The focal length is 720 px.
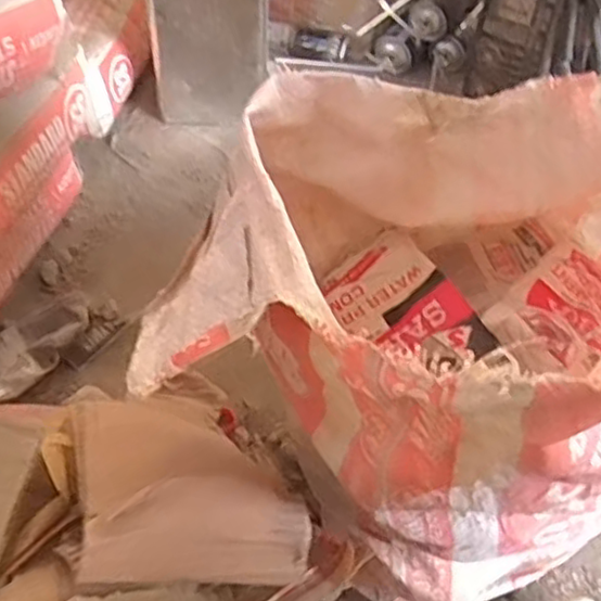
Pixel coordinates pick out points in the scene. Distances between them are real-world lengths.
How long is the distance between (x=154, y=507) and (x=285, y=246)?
188 mm

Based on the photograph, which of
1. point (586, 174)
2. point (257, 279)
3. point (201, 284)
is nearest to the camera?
point (257, 279)

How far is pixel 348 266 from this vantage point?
1.925ft

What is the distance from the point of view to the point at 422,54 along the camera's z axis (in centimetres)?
112.1

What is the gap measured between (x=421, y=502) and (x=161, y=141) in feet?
2.331

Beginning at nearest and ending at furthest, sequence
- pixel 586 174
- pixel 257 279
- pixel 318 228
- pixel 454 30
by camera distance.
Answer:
pixel 257 279, pixel 586 174, pixel 318 228, pixel 454 30

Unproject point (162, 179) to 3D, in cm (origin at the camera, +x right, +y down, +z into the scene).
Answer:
(-18.7, -16.5, 97.6)

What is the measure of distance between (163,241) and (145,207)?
0.208 feet

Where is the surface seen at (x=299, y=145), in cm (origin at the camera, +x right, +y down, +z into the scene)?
(0.0, -11.5, 52.8)

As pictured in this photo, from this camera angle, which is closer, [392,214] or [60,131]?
[392,214]

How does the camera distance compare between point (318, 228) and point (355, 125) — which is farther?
point (318, 228)

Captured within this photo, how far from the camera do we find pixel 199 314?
427 millimetres

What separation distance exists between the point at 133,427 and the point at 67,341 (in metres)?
0.238

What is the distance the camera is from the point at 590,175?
49.3 centimetres

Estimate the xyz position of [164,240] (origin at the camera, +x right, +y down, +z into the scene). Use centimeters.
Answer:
(-17.0, -7.6, 90.7)

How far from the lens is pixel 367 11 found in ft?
3.603

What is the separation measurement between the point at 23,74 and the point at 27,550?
0.444 m

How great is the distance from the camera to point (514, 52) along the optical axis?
0.965 meters

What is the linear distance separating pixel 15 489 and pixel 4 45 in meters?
0.394

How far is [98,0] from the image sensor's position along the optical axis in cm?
102.5

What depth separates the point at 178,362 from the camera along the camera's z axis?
1.325 ft

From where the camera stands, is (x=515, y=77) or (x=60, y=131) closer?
(x=60, y=131)

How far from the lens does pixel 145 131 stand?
3.372ft
